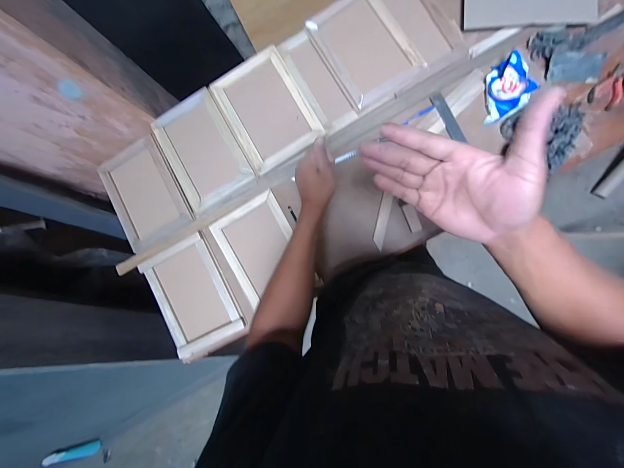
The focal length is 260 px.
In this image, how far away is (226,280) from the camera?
2.383ft

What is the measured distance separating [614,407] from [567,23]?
0.920 metres

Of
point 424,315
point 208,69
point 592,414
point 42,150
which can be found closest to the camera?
point 592,414

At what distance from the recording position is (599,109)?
0.635 meters

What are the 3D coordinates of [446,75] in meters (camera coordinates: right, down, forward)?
(0.338, -0.399, 0.661)

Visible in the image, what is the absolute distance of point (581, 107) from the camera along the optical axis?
644mm

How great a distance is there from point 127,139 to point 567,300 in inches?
41.49

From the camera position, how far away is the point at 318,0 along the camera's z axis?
806 millimetres

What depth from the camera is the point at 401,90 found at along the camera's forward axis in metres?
0.681

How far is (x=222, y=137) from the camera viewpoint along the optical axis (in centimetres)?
72.6

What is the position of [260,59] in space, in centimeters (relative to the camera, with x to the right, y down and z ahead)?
(-14.1, -48.0, 72.3)

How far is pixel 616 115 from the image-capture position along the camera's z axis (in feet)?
2.053

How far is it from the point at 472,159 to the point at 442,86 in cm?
54.3

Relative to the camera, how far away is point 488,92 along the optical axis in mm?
650

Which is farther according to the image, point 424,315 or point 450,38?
point 450,38

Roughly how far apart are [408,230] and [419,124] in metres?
0.269

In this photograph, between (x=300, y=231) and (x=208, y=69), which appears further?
(x=208, y=69)

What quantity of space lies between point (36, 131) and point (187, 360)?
2.285 ft

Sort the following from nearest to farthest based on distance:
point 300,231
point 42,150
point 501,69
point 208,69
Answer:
point 300,231 < point 501,69 < point 42,150 < point 208,69

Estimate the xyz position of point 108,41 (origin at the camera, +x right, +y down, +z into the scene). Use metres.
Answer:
(-0.548, -0.520, 0.709)

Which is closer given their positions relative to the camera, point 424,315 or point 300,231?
point 424,315

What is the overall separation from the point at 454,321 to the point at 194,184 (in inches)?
27.16

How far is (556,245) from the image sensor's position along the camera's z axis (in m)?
0.274
